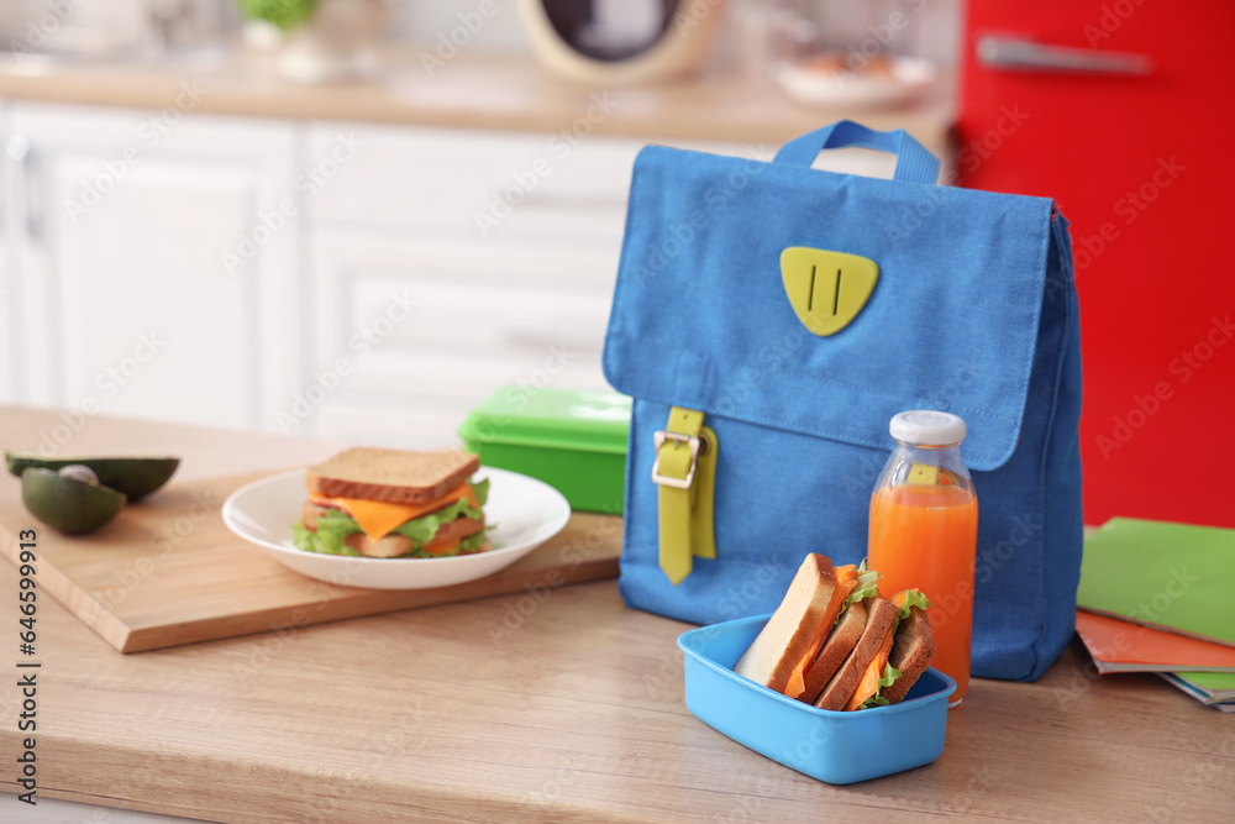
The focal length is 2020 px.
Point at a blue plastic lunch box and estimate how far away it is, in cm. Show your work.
Position in the image: (804, 722)
Endpoints: (686, 677), (940, 751)
Span in pixels = √((940 − 686)² + (751 − 677)²) = 265 px
Real span ≈ 14.3 cm
Distance = focal length × real span ÷ span in pixels = 2020 × 14.3 ÷ 265 = 109.0 cm
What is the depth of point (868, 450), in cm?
122.9
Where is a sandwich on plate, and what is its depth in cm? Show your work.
Position in the image: (394, 505)
Endpoints: (303, 510), (483, 503)
Span in pixels = √((483 − 303)² + (510 − 503)²) = 180 px
Real span ≈ 11.5 cm
Distance = focal length × real span ÷ span in pixels = 2020 × 11.5 ÷ 180 = 129.1 cm
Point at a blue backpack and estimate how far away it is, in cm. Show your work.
Position in the image: (836, 388)
Endpoints: (629, 235), (1078, 536)
Span in pixels = √((1078 − 629)² + (536 − 235)²) = 541 px
Real span ≈ 33.2 cm
Distance = focal length × real span ÷ span in pixels = 2020 × 33.2 ÷ 541 = 124.0 cm
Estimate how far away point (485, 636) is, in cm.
125.6
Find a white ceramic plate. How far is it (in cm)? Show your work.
Position in the image: (503, 509)
Endpoints: (234, 531), (565, 524)
Span in pixels = √((565 − 234)² + (531 − 524)²) = 331 px
Real span ≈ 22.1 cm
Distance = focal length × real span ÷ span in pixels = 2020 × 22.1 ÷ 331 = 134.9 cm
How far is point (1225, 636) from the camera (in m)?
1.223
